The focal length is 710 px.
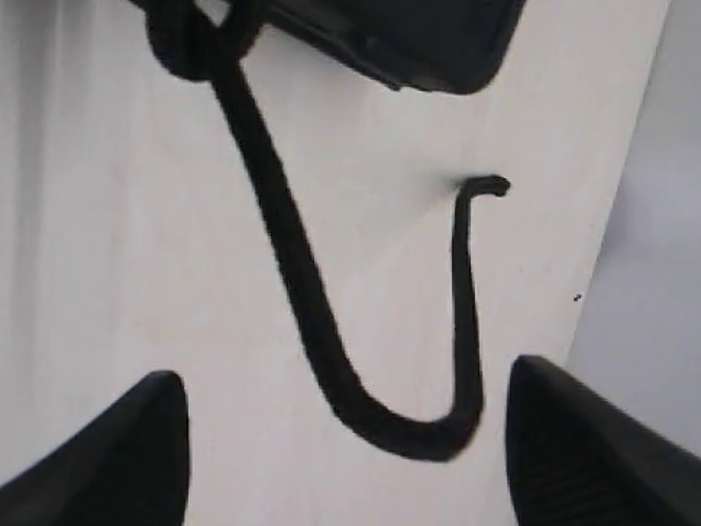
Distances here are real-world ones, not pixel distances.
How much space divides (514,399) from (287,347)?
18.0cm

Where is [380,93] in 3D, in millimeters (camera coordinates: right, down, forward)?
(11, -64, 270)

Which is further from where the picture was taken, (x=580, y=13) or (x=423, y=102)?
(x=580, y=13)

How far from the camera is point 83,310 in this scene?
211 millimetres

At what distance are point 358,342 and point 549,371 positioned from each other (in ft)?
0.699

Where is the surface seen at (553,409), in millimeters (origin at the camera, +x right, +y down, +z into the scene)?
(27, 20, 99)

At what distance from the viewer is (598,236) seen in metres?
0.474

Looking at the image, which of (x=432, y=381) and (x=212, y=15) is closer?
(x=212, y=15)

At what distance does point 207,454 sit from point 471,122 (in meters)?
0.181

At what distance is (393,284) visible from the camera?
324 mm

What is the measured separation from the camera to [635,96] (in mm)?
436

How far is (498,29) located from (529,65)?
14.2 cm

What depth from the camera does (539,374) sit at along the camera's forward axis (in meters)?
0.110

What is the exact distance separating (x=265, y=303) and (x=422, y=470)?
7.70 inches

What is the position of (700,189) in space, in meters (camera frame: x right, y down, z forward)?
(0.204, -0.043, 0.431)

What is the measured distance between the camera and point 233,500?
299 millimetres

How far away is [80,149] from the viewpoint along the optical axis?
0.626 ft

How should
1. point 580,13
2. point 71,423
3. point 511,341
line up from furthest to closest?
1. point 511,341
2. point 580,13
3. point 71,423

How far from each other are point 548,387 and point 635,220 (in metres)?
0.390

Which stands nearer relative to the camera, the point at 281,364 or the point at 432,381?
the point at 281,364

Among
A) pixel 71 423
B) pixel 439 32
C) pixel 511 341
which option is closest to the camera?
pixel 439 32

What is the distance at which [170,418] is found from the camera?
0.351 feet

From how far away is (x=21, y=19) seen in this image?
0.551ft
